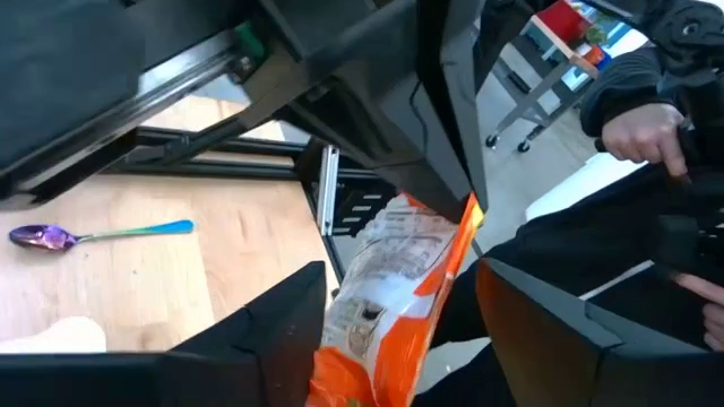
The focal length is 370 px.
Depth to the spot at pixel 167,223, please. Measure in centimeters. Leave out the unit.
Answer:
46.2
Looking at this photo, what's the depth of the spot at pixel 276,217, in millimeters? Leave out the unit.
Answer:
564
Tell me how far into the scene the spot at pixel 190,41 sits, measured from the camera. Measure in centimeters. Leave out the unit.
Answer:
7.0
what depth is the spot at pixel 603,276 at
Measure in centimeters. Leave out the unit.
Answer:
72.9
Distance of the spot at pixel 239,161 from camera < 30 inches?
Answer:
Yes
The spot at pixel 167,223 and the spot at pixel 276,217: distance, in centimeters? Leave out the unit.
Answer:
15.3
